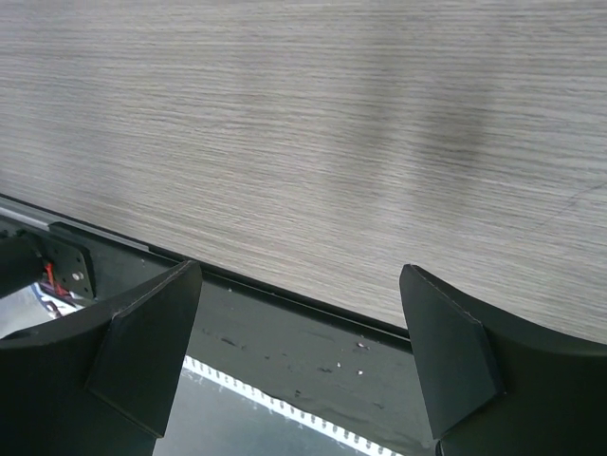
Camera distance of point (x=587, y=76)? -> about 16.6 centimetres
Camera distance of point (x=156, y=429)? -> about 10.9 centimetres
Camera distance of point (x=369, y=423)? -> about 30.9 centimetres
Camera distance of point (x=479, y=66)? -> about 18.3 centimetres
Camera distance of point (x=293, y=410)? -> about 34.9 centimetres
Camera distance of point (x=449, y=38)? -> about 18.4 centimetres
